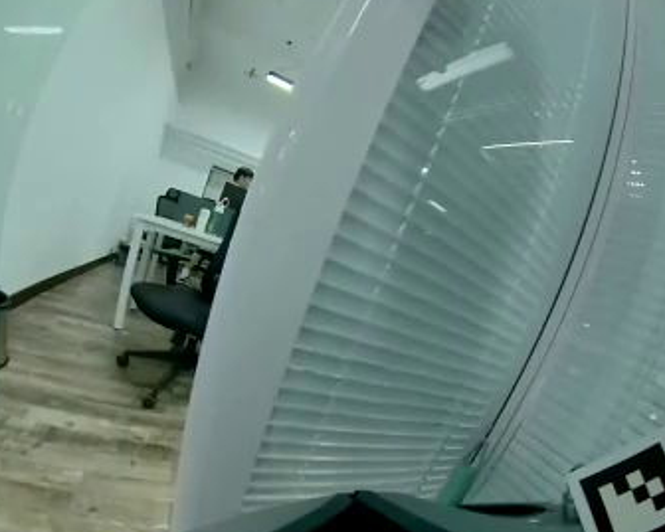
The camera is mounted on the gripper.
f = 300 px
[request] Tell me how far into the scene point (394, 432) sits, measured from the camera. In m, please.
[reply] 0.350m
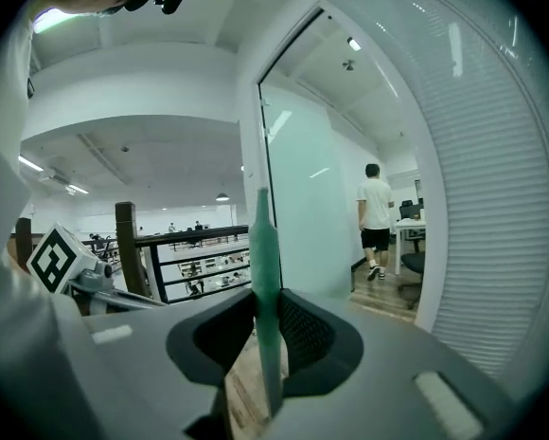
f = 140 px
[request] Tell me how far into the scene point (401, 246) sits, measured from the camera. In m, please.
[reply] 1.838m
